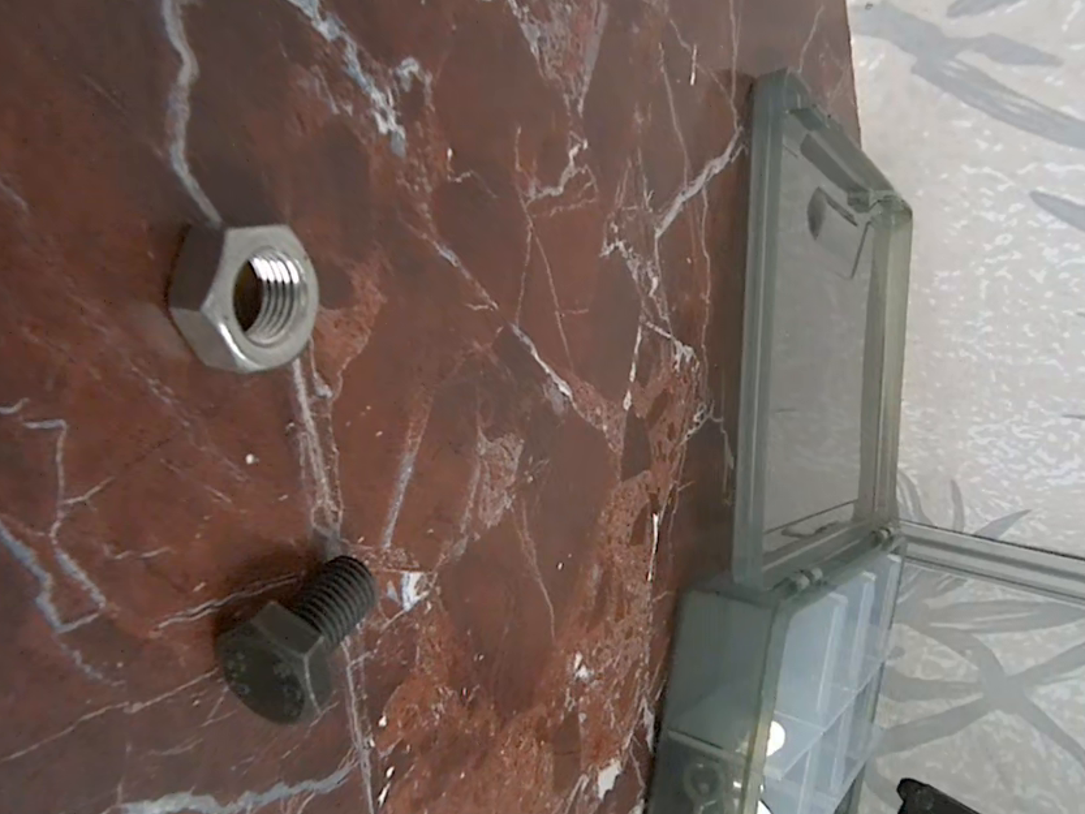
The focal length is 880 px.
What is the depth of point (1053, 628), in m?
0.882
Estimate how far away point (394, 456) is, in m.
0.212
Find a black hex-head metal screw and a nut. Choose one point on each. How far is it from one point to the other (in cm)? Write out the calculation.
Black hex-head metal screw: at (275, 653), depth: about 16.6 cm
Nut: at (240, 294), depth: about 15.6 cm
Offset in the image plane: about 6.2 cm
Depth offset = 16.6 - 15.6 = 1.0 cm
Distance = sqrt(offset in the image plane^2 + depth offset^2) = sqrt(6.2^2 + 1.0^2) = 6.3 cm
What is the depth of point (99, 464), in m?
0.148
